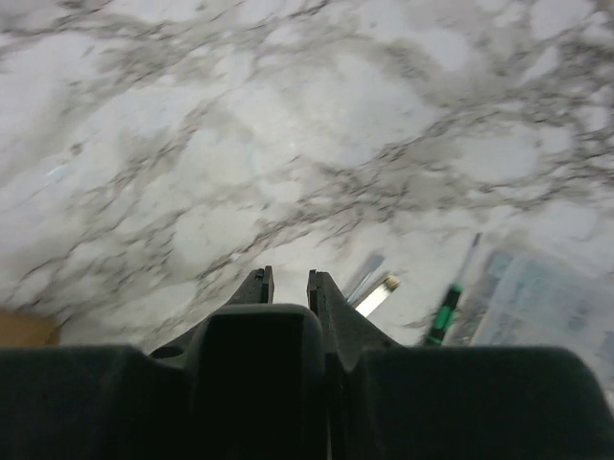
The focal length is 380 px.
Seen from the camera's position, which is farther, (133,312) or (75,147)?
(133,312)

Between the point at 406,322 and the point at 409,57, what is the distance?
0.717 ft

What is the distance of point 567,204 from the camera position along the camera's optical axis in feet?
1.105

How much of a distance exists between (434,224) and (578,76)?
0.178 m

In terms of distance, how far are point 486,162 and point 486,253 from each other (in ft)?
0.260

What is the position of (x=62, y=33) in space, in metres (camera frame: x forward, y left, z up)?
(0.247, 0.164, 0.133)

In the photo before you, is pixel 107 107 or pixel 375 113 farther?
pixel 375 113

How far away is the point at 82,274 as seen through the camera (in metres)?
0.276

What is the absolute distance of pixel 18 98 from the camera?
249 millimetres

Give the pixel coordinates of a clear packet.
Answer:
[547,307]

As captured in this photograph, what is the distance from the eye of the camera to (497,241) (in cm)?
33.0

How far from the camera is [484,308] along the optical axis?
31.8 cm

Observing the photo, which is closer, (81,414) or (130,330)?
(81,414)

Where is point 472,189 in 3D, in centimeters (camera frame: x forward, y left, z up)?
(31.8, -13.8, 3.7)

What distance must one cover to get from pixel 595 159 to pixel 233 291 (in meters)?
0.338

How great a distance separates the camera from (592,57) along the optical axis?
0.316 m

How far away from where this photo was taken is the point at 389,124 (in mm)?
296

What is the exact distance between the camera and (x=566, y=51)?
12.23 inches

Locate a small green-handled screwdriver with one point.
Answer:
[444, 321]
